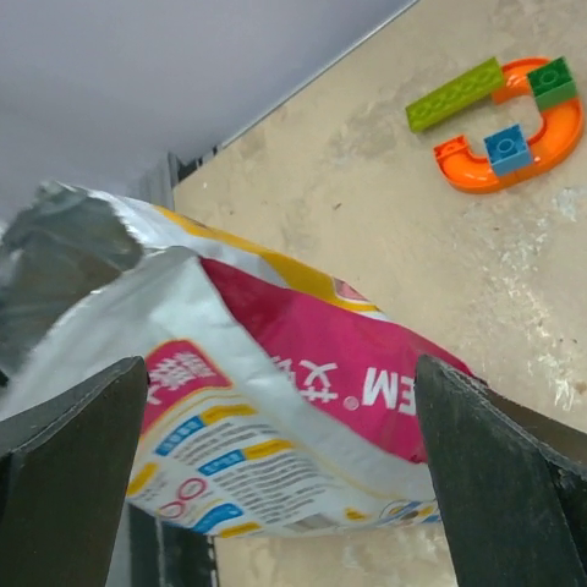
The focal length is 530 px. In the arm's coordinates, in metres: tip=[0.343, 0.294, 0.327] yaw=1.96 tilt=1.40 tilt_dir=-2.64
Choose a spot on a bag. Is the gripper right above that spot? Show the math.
Bag: pixel (303, 368)
Spot straight below the gripper: (524, 531)
Error right in the image ≈ -0.037 m
Error up in the image ≈ 0.047 m
Image right, in the arm's axes = (cos(yaw), sin(yaw)) = (cos(1.96), sin(1.96)) = (-0.379, 0.925)
Image up, in the arm's axes = (-sin(yaw), cos(yaw)) = (-0.925, -0.379)
Move = error right · image right + error up · image up = -0.037 · (-0.379, 0.925) + 0.047 · (-0.925, -0.379) = (-0.029, -0.052) m
New position = tip + move = (0.343, 0.294) + (-0.029, -0.052) = (0.314, 0.242) m
Length of the move = √((-0.029)² + (-0.052)²) = 0.060 m
Lined up (within 0.02 m)? 0.060 ≥ 0.02, so no
